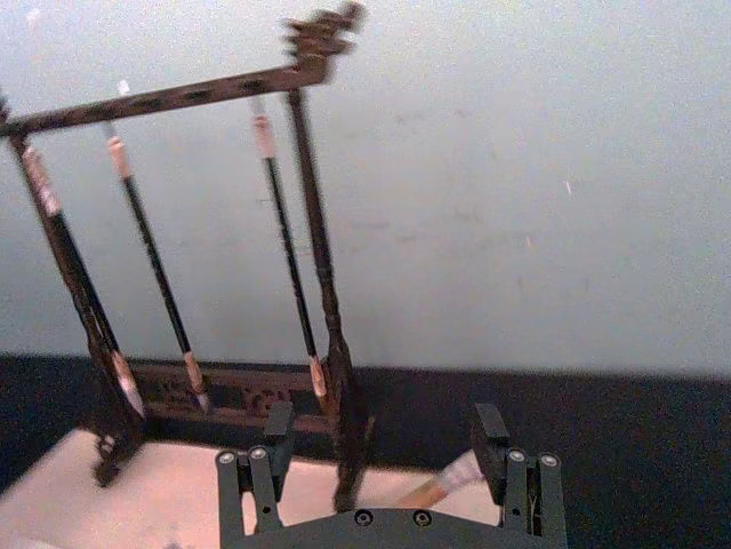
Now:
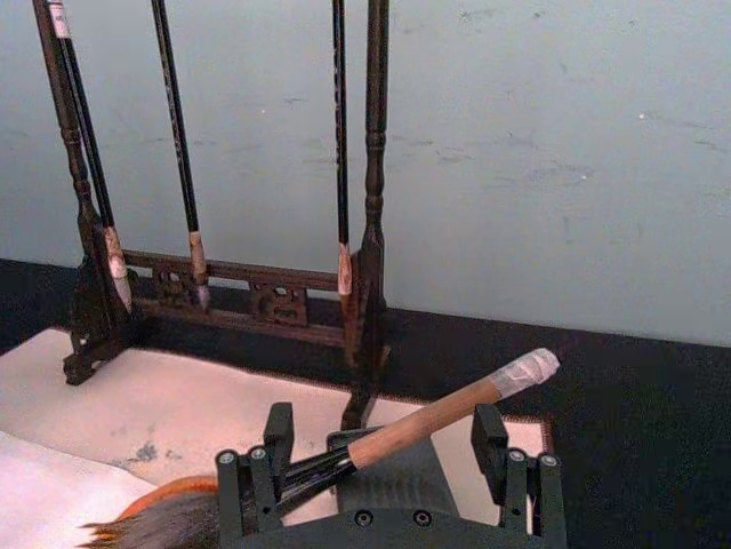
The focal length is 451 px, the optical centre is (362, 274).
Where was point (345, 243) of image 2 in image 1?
[313, 354]
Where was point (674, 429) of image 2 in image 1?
[626, 472]
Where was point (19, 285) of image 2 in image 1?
[42, 383]
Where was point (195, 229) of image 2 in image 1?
[188, 350]
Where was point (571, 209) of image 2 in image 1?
[522, 270]
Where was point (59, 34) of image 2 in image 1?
[52, 210]
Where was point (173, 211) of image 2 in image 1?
hidden
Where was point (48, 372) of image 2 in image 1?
[78, 477]
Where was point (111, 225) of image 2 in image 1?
[115, 349]
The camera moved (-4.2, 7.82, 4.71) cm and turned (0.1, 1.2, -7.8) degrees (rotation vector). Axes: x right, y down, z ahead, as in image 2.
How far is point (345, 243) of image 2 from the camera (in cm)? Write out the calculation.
Match in image 1: (313, 354)
Lens distortion: small
Corrected for the turn = (313, 354) rotated by (-0.1, -1.2, 7.8) degrees = (293, 347)
Shift in y = 347 - 243 = 104 px
Pixels from centre = 347 - 274 = 73 px
Depth = (focal length · move down - pixels from centre · move ahead) / shift = (451 · 7.82 - 73 · 4.71) / 104 = (3526.82 - 343.83) / 104 = 3182.99 / 104 = 30.6 cm
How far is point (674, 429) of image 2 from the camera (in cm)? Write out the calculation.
Match in image 1: (626, 472)
Lens distortion: small
Corrected for the turn = (626, 472) rotated by (-0.1, -1.2, 7.8) degrees = (585, 504)
Shift in x = 585 - 674 = -89 px
Pixels from centre = 585 - 362 = 223 px
Depth = (focal length · move right - pixels from centre · move ahead) / shift = (451 · (-4.2) - 223 · 4.71) / (-89) = (-1894.2 - 1050.33) / (-89) = -2944.53 / (-89) = 33.1 cm
